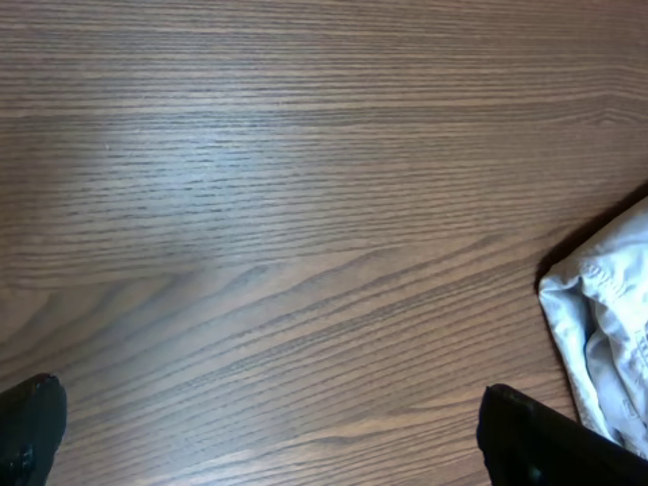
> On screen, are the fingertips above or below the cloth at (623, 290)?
below
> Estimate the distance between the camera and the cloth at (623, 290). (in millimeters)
327 mm
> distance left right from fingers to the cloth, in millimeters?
right 262 mm
